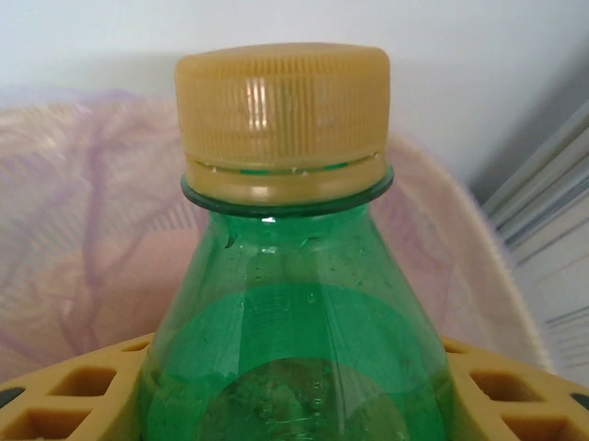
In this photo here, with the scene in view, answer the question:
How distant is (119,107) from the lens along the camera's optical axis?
6.01 inches

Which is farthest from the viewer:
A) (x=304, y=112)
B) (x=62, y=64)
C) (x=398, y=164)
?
(x=62, y=64)

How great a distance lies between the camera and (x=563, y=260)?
38.2 cm

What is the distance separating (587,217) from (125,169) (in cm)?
41.0

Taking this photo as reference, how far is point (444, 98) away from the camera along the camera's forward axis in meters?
0.37

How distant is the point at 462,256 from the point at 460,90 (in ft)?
0.94

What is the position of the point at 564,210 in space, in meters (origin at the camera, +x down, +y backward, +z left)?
(-0.008, -0.378, -0.286)

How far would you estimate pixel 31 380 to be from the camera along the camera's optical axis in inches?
2.64

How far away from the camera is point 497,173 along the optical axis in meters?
0.47

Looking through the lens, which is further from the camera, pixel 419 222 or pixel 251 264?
pixel 419 222

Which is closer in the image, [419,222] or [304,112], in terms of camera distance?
[304,112]

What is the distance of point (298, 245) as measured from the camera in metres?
0.06

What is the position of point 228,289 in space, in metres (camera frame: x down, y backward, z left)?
(0.012, -0.061, 0.011)

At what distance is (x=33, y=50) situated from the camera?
29.1 cm

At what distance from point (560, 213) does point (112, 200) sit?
1.403 feet

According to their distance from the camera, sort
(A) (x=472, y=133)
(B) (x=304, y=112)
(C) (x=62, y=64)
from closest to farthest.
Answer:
(B) (x=304, y=112) < (C) (x=62, y=64) < (A) (x=472, y=133)

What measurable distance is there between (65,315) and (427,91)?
1.206ft

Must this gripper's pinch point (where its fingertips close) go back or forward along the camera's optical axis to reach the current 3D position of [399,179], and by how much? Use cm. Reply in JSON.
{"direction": "forward", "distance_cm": 6.6}

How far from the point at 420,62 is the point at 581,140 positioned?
17.6cm

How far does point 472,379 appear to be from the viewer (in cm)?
6.8

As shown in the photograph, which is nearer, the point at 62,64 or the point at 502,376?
the point at 502,376

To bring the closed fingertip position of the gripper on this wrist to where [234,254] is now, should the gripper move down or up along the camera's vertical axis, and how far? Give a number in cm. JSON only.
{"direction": "up", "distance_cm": 2.8}

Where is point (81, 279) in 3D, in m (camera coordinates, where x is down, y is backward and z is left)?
(0.042, -0.246, 0.144)

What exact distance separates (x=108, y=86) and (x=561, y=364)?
54.1cm

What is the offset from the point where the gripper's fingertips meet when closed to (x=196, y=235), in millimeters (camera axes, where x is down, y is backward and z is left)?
(-22, -151, 65)

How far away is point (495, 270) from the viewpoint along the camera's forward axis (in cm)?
12.5

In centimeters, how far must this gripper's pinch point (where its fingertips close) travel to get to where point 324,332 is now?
4.0
